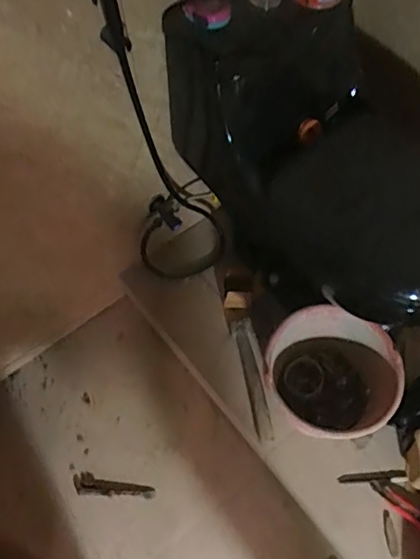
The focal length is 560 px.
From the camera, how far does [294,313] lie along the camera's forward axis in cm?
119.1

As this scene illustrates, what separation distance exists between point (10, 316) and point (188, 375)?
0.464 metres

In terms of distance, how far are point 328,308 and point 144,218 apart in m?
0.488

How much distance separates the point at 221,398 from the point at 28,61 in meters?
0.831

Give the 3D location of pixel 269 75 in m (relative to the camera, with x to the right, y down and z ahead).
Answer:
(0.114, -0.389, 1.074)

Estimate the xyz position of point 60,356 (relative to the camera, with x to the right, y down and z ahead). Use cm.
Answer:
(-39.0, 20.2, 145.0)

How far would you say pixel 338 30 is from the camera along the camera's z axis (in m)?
1.060

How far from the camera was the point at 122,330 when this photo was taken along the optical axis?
1.466 meters

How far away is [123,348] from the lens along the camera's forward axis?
4.739 ft

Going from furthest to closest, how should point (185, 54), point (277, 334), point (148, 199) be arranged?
1. point (148, 199)
2. point (277, 334)
3. point (185, 54)

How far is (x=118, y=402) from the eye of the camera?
1385mm

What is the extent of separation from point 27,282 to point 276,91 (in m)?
0.744

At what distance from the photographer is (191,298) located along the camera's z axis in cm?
142.9

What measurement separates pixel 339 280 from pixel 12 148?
705mm

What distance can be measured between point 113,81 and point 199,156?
11.58 inches

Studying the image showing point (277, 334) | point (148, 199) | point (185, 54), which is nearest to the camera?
point (185, 54)

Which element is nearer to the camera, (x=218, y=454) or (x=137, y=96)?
(x=137, y=96)

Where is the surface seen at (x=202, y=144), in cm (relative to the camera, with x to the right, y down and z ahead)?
(-1.6, -29.8, 123.4)

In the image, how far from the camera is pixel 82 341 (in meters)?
1.465

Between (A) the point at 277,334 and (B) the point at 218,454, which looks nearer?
(A) the point at 277,334

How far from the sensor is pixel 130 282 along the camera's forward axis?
145.8 centimetres

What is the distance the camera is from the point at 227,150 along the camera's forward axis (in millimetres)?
1247

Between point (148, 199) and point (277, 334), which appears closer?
point (277, 334)
